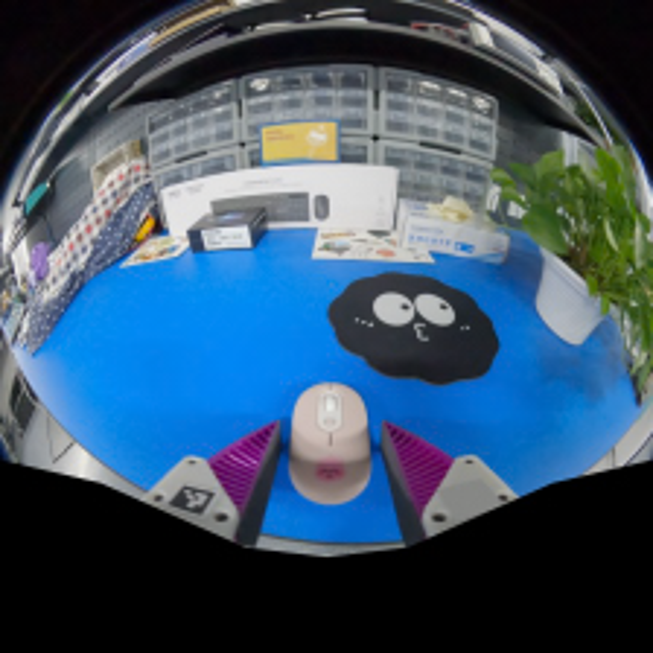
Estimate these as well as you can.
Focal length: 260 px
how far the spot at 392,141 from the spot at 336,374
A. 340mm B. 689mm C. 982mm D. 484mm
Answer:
D. 484mm
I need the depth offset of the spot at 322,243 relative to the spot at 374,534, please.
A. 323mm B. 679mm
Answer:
A. 323mm
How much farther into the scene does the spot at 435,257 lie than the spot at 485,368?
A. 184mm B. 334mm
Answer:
A. 184mm
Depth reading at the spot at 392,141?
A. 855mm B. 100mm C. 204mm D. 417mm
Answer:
D. 417mm
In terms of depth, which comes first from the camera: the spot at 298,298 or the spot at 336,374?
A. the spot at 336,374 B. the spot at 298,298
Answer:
A. the spot at 336,374
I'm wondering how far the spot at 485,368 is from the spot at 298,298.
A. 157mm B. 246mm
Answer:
B. 246mm
